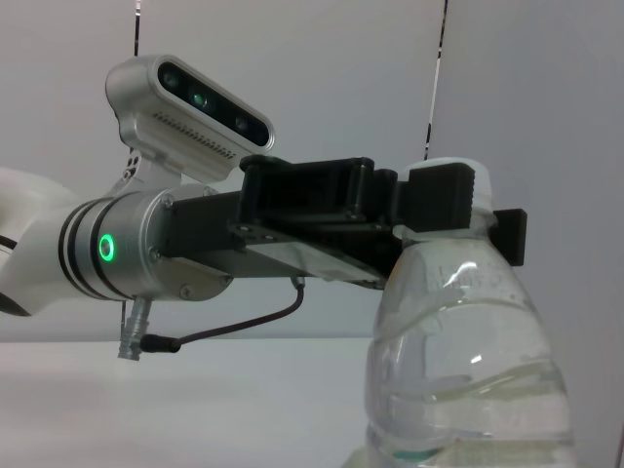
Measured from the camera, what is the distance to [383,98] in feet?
2.644

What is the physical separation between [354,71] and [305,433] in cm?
46.9

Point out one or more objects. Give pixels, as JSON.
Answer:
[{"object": "bottle", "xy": [468, 370]}]

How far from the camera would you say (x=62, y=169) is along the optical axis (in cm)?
70.1

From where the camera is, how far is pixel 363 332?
868 millimetres

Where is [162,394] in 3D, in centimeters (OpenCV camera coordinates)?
(-15.9, 16.1, 60.2)

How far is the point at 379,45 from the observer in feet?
2.593

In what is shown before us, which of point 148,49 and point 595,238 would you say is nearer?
point 595,238

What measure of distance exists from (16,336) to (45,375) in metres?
0.134

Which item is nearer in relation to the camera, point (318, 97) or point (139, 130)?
point (139, 130)

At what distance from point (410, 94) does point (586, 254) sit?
0.353 m

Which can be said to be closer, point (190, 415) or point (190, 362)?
point (190, 415)

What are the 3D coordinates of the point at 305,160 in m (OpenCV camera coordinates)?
(-0.018, -0.101, 0.791)

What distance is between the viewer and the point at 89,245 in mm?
248

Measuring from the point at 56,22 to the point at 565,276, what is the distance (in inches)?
24.02

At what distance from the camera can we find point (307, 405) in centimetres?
61.3

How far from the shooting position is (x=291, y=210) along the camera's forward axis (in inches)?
5.72

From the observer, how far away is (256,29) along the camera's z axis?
0.739 m
